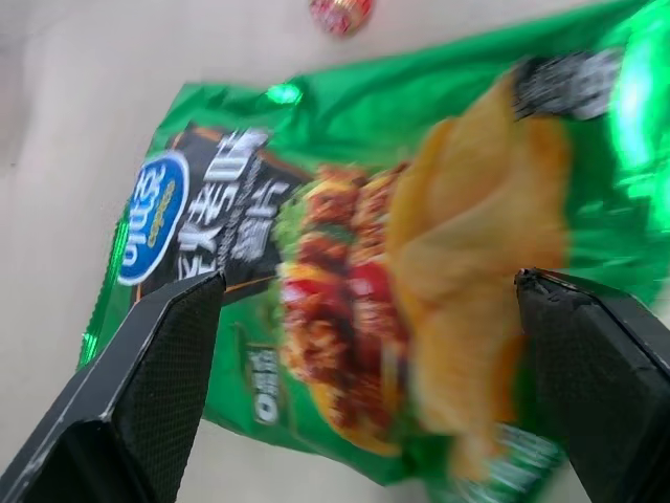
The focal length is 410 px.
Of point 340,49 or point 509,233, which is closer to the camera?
point 509,233

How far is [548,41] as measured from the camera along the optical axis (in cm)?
9.8

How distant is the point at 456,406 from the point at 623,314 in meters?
0.042

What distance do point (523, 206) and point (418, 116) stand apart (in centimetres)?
4.5

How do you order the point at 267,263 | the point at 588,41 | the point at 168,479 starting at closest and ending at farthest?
the point at 168,479 < the point at 588,41 < the point at 267,263

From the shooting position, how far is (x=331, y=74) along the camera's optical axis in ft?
0.467

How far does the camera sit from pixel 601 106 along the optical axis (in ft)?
0.290

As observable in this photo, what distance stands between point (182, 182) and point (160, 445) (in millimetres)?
114

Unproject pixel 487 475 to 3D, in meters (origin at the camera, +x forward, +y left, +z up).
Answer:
(0.098, -0.038, -0.054)

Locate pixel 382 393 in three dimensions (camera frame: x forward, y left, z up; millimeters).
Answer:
(109, -14, -38)

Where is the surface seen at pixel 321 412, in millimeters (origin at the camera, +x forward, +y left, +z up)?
(116, 2, -45)

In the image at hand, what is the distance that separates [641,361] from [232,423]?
0.372ft

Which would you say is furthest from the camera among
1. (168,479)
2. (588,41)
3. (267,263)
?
(267,263)

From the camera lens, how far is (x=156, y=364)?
6.4cm

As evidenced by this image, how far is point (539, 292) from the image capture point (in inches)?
3.33

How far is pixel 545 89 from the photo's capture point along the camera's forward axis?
94 millimetres

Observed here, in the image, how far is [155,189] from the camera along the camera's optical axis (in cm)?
16.4

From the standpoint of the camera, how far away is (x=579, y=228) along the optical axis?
94mm

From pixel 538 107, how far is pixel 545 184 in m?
0.018

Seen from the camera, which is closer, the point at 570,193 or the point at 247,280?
the point at 570,193

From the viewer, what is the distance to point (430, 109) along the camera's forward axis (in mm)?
122

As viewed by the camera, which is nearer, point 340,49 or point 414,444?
point 414,444

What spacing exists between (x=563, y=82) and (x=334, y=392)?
95 mm
